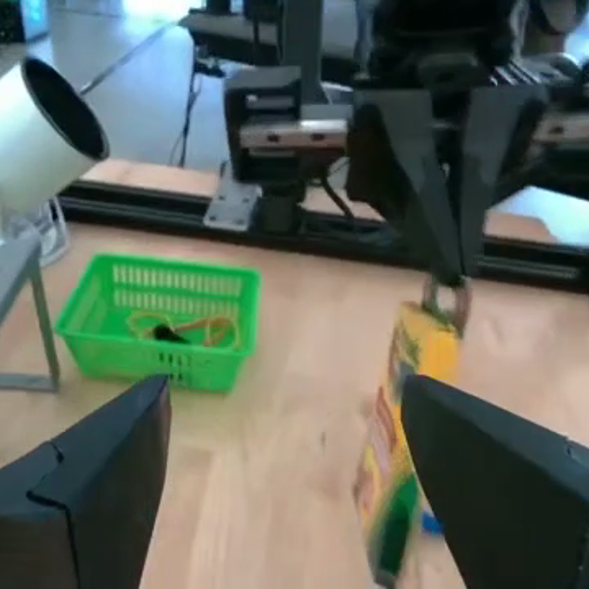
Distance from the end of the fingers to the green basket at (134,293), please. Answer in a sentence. The green basket at (134,293) sits 403 millimetres from the gripper's fingertips.
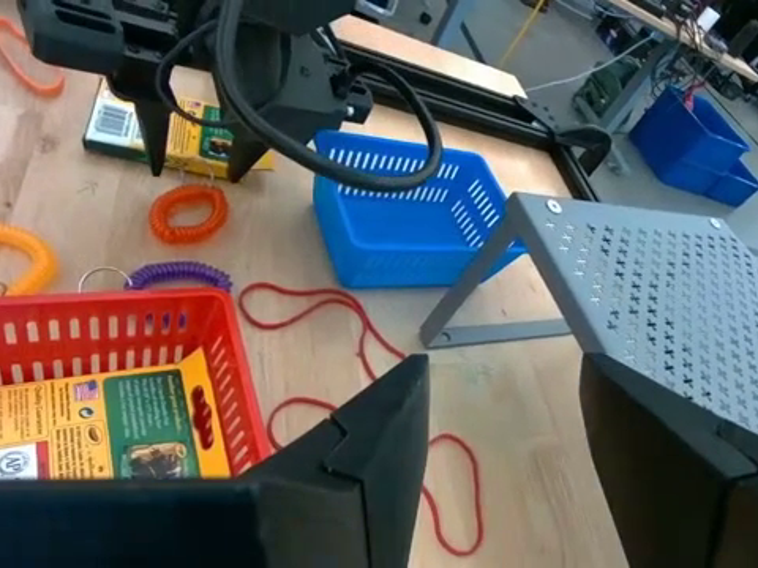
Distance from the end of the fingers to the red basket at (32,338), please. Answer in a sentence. The red basket at (32,338) sits 217 millimetres from the gripper's fingertips.
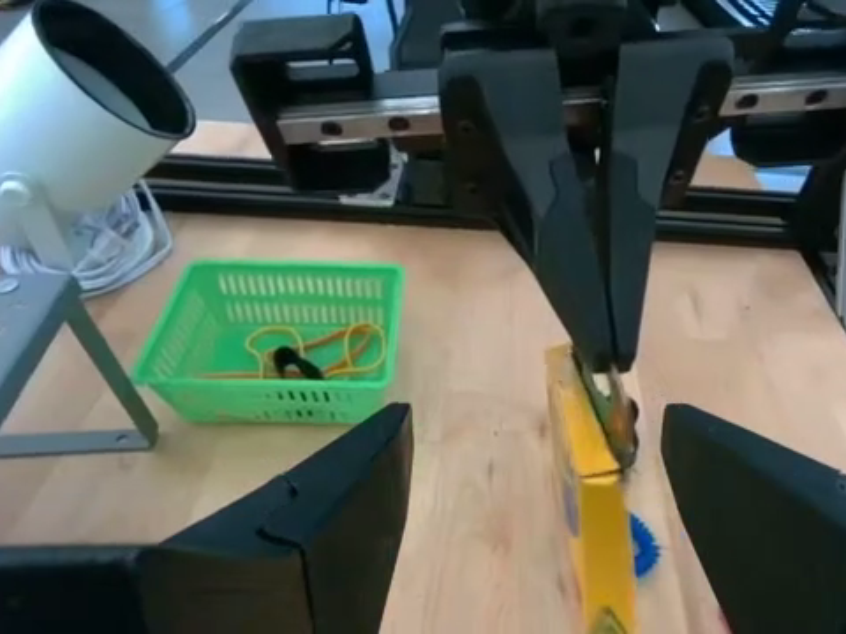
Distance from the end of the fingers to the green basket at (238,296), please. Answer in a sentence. The green basket at (238,296) sits 370 millimetres from the gripper's fingertips.
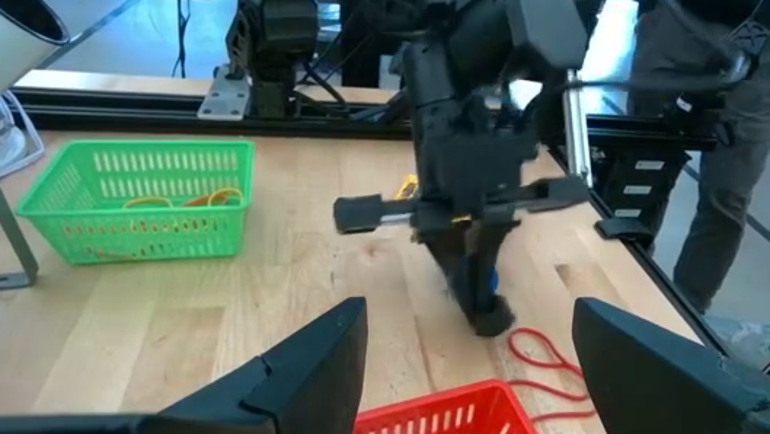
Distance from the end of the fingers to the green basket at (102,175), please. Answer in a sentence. The green basket at (102,175) sits 436 millimetres from the gripper's fingertips.
